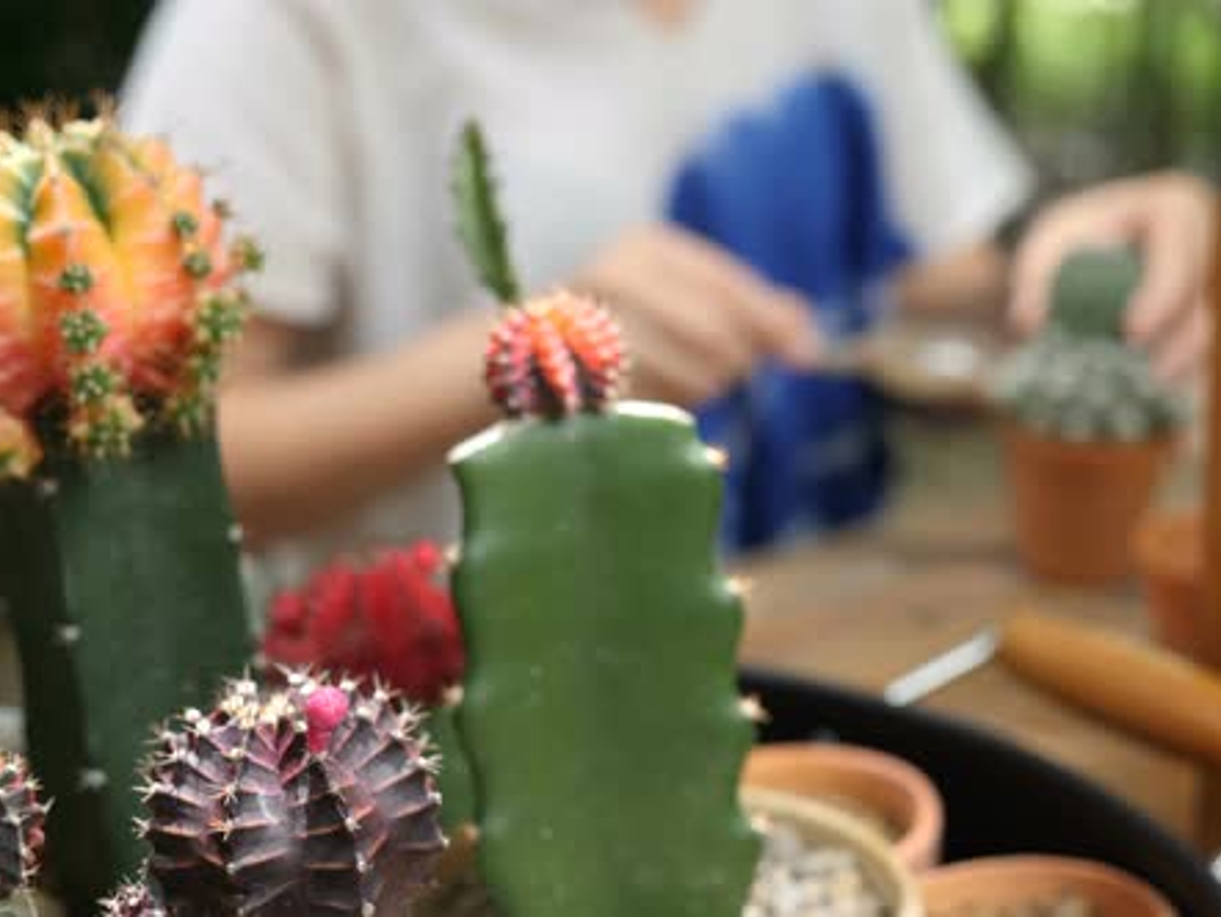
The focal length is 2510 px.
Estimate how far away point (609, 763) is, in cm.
50.8
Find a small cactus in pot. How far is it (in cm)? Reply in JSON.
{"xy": [1084, 426], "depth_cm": 91.8}
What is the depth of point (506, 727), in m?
0.498
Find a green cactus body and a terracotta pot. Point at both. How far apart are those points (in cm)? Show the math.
Green cactus body: at (120, 631), depth ≈ 51.8 cm
Terracotta pot: at (860, 791), depth ≈ 62.7 cm
Difference across the image ≈ 16.7 cm
Depth difference = 62.7 - 51.8 = 10.9 cm
Straight-line distance = √(difference across the image² + depth difference²) = √(16.7² + 10.9²) = 19.9 cm
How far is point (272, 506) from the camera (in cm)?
95.6
